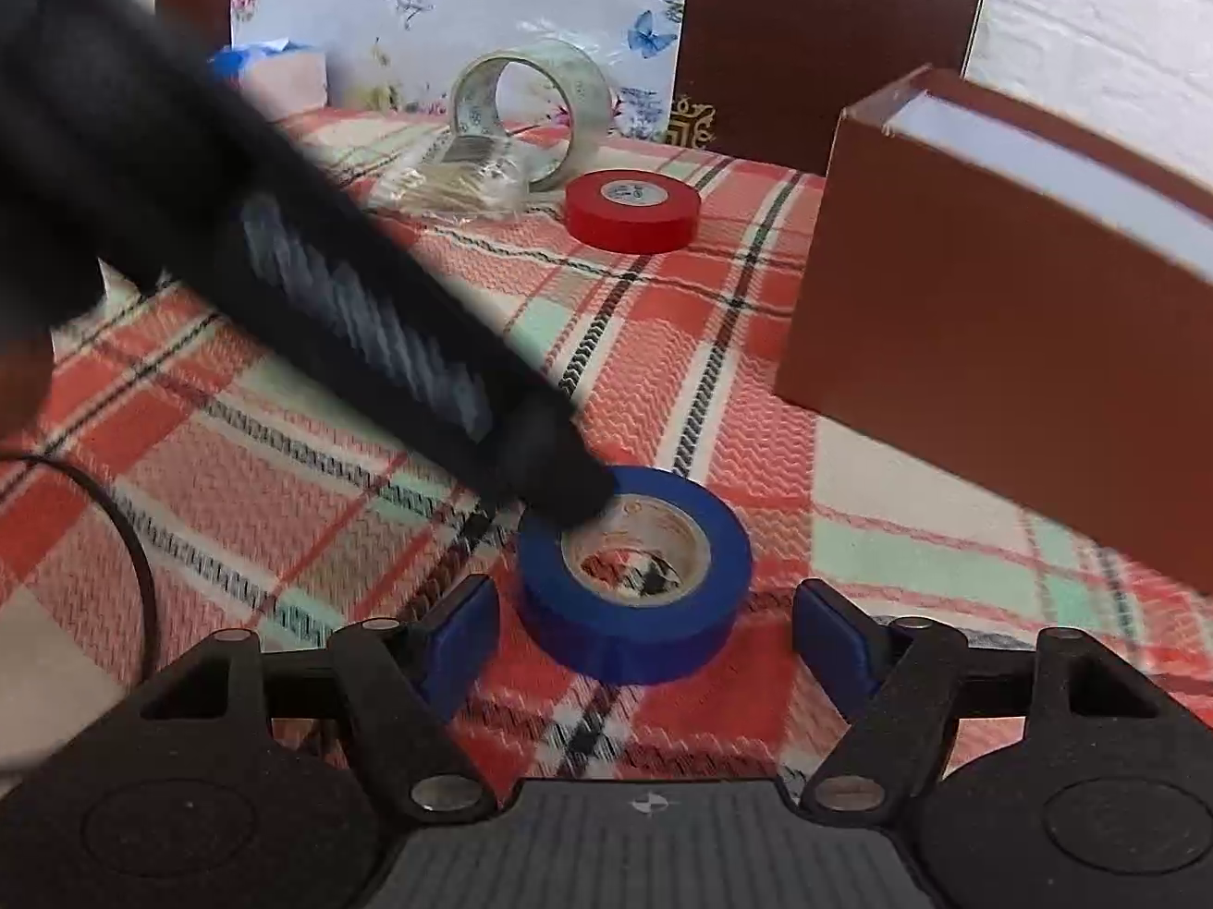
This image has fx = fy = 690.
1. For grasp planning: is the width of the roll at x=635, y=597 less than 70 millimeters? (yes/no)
Yes
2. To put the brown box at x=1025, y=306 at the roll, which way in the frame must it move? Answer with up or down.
down
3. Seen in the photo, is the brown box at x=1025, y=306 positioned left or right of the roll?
right
